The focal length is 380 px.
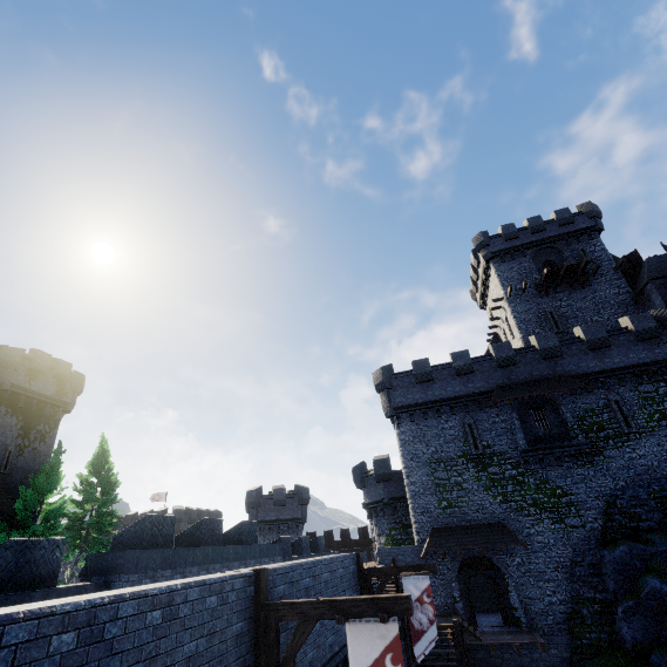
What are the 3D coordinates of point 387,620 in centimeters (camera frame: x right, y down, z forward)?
(101, 547, 707)

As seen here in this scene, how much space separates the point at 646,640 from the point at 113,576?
77.4ft

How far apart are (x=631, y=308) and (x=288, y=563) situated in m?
36.4

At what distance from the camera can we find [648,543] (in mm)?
20398

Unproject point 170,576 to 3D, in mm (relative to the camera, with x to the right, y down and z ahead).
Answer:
(-4747, 7073, 10576)

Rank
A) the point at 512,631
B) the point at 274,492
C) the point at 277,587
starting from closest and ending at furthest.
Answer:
the point at 277,587 → the point at 512,631 → the point at 274,492

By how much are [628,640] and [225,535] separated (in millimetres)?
20004

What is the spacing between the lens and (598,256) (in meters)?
36.5

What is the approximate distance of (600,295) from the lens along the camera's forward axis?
34.8m

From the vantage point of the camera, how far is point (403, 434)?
28492mm

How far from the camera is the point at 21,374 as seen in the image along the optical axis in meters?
30.8

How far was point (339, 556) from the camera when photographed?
14.4 meters

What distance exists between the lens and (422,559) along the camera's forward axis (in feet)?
80.1

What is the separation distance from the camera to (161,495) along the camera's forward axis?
62.2m

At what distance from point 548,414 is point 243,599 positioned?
25623mm

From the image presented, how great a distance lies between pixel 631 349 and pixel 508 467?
11667 millimetres

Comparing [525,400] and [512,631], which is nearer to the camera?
[512,631]

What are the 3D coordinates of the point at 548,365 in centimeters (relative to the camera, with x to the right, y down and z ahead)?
(1532, 233, 2755)

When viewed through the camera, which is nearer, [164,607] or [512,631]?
[164,607]

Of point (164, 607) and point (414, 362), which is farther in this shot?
point (414, 362)

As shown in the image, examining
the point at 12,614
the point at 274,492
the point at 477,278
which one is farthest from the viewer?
the point at 477,278

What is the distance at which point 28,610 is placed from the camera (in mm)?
3847

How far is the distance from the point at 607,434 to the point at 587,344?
6.15 m
